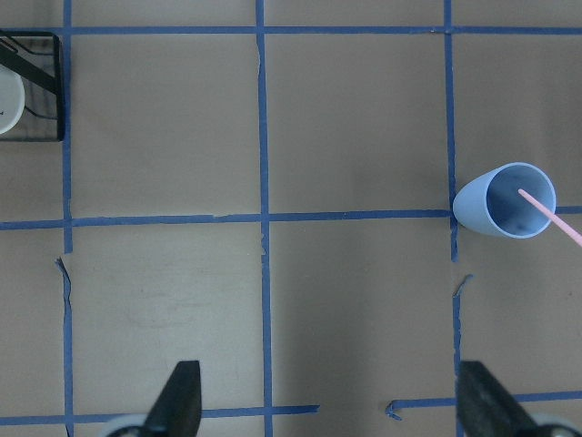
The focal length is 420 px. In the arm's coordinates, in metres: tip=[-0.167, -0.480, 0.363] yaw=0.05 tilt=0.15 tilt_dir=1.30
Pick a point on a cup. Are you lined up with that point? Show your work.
Cup: pixel (482, 211)
Spot straight below the gripper: (290, 277)
Error right in the picture ≈ 0.198 m
Error up in the picture ≈ 0.074 m
Picture right, in the arm's axes = (cos(yaw), sin(yaw)) = (cos(0.05), sin(0.05)) = (0.999, 0.050)
Picture up, in the arm's axes = (-sin(yaw), cos(yaw)) = (-0.050, 0.999)
Move = error right × picture right + error up × picture up = 0.198 × (0.999, 0.050) + 0.074 × (-0.050, 0.999) = (0.194, 0.084) m
Goal = tip + move = (-0.167, -0.480) + (0.194, 0.084) = (0.027, -0.396) m
Length of the move = √(0.194² + 0.084²) = 0.211 m
Lined up (within 0.02 m)? 0.211 ≥ 0.02, so no
